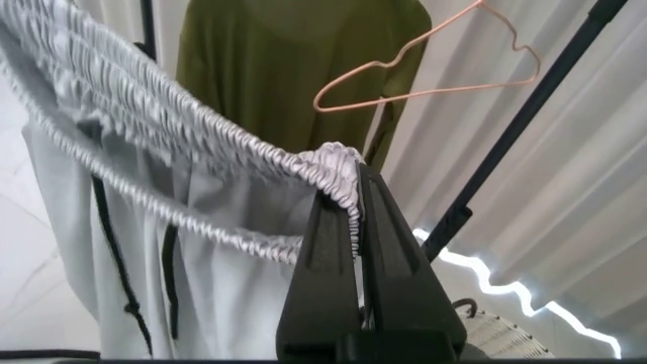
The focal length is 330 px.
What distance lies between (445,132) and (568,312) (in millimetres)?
973

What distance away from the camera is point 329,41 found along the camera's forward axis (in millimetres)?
525

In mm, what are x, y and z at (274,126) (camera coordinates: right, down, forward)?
(-83, -96, 598)

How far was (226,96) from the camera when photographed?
53.0 cm

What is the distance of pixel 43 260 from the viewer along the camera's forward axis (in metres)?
1.058

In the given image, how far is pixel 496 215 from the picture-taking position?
51.59 inches

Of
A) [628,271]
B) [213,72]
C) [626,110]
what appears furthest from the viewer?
[628,271]

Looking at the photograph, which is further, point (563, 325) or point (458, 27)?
point (563, 325)

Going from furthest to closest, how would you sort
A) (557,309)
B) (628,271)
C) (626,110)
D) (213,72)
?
1. (557,309)
2. (628,271)
3. (626,110)
4. (213,72)

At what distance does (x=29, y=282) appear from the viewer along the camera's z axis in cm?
99.2

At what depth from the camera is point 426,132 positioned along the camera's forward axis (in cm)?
122.6

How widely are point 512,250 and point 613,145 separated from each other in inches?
21.29

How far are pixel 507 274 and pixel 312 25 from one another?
1.368m

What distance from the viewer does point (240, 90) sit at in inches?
20.83

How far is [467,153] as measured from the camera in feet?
3.953

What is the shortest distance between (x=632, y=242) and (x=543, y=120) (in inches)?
20.42

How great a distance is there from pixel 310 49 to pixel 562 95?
895mm

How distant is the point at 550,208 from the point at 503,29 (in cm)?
66.1

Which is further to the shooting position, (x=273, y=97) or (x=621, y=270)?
(x=621, y=270)

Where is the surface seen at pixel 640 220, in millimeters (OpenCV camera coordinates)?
(1039, 134, 1048)

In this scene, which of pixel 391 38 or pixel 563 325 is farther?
pixel 563 325

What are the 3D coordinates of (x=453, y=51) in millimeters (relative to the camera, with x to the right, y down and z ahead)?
(423, -409, 1036)

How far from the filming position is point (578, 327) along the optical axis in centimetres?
137.8
